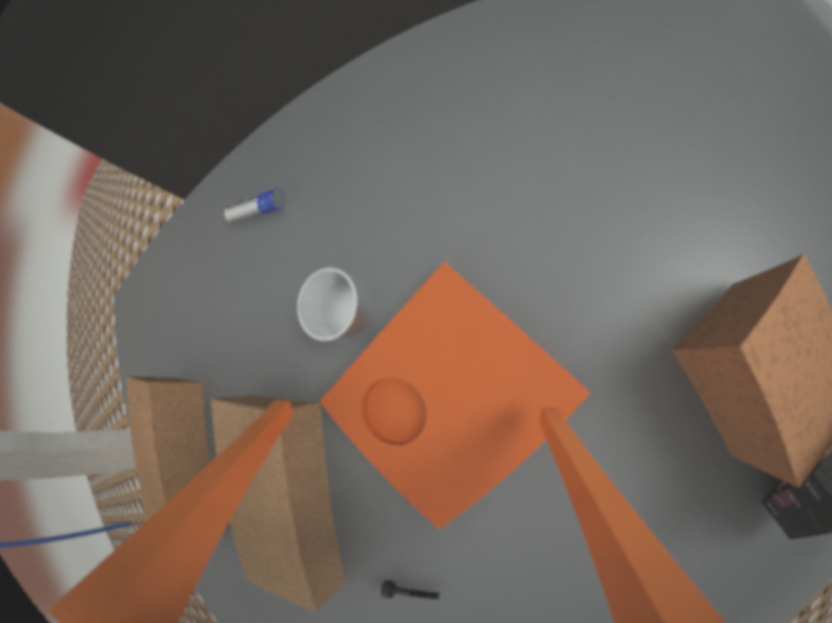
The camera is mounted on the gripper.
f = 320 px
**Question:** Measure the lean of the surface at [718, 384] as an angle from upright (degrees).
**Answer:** about 0 degrees

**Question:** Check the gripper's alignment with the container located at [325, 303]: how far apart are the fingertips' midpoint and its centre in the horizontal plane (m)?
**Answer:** about 0.065 metres

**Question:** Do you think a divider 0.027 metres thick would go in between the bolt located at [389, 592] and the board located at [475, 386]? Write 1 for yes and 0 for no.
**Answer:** 1

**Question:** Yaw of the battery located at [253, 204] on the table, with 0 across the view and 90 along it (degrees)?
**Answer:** about 1 degree

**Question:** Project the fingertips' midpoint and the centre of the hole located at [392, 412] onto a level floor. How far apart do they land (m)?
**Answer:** about 0.020 metres

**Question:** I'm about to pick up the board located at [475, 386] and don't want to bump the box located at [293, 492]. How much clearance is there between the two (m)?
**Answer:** about 0.006 metres

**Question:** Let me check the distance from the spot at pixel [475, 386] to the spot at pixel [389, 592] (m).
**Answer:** about 0.133 metres

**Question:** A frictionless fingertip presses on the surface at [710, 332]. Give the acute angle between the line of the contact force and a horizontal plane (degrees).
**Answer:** about 0 degrees

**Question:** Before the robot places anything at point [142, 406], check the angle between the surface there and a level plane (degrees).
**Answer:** about 1 degree

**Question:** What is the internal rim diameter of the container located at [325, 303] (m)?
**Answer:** about 0.031 metres

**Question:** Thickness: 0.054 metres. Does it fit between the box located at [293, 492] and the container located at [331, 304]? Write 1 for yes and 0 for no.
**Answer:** 0

